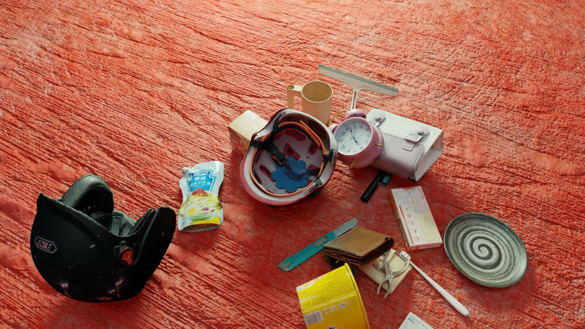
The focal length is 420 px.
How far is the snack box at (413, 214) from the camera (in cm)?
96.7
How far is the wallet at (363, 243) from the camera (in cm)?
86.0
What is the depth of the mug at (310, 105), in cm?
114.1
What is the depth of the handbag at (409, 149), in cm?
103.6
